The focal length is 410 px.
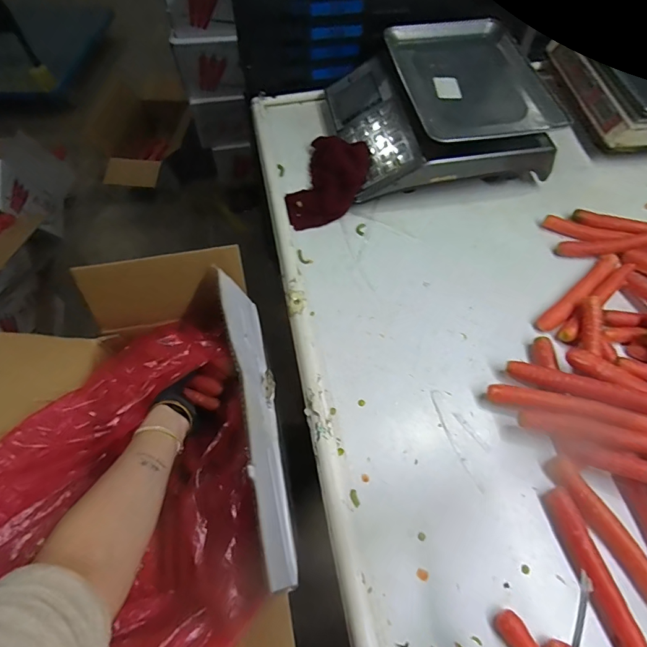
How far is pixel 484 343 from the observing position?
60.1cm

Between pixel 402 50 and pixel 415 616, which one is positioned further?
pixel 402 50

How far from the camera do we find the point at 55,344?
588 millimetres

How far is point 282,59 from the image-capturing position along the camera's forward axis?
2.677 ft

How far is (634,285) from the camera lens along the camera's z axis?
0.631 m

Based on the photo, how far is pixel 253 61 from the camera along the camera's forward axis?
81.4cm

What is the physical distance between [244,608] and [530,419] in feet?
1.330

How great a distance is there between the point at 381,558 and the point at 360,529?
0.120 ft

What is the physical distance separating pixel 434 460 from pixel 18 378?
0.552 metres

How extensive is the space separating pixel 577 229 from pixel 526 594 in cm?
54.6

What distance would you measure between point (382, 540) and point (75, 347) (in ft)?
1.636

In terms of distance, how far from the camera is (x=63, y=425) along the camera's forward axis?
52.2cm

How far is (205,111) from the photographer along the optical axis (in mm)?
1406

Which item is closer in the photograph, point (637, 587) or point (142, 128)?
point (637, 587)

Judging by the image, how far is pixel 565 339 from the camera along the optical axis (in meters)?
0.589

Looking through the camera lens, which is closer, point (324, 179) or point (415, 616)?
point (415, 616)

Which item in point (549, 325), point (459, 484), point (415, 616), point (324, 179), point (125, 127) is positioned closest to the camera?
point (415, 616)

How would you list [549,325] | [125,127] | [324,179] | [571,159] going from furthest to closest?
1. [125,127]
2. [571,159]
3. [324,179]
4. [549,325]

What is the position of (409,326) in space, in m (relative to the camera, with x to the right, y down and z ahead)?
(0.127, 0.004, 0.612)

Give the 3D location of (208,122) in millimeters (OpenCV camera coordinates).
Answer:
(-399, -697, 1436)

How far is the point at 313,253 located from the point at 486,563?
0.484 m

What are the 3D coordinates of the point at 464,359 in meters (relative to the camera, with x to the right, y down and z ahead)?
(0.200, 0.050, 0.586)

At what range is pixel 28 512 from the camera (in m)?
0.492
